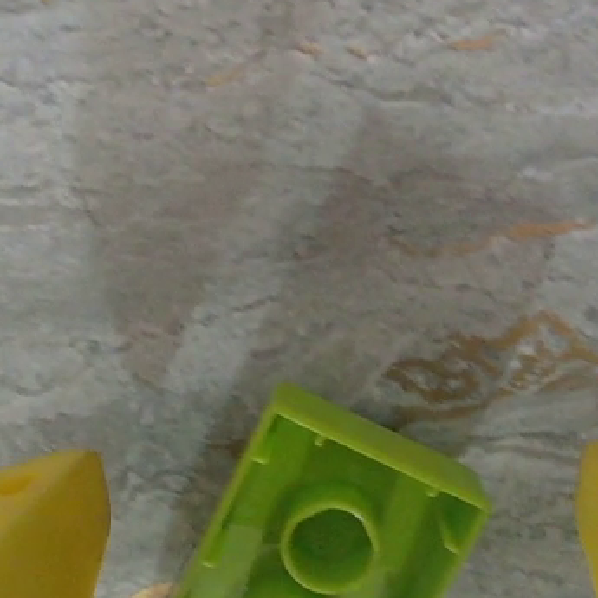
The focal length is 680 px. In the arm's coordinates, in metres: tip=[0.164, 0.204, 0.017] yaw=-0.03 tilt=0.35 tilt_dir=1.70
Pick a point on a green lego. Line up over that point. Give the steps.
Green lego: pixel (345, 526)
Spot straight below the gripper: (342, 480)
Gap right in the image ≈ 0.001 m
Gap up in the image ≈ -0.005 m
Image right, in the arm's axes = (cos(yaw), sin(yaw)) = (cos(-0.03), sin(-0.03)) = (1.000, -0.030)
Image up, in the arm's axes = (-sin(yaw), cos(yaw)) = (0.030, 1.000)
Move = gap right * image right + gap up * image up = 0.001 * (1.000, -0.030) + (-0.005) * (0.030, 1.000) = (0.001, -0.005) m
New position = tip + move = (0.164, 0.204) + (0.001, -0.005) = (0.165, 0.199) m
Distance to move = sqrt(0.001^2 + (-0.005)^2) = 0.005 m
Lined up before the move (within 0.02 m)? 0.005 < 0.02, so yes
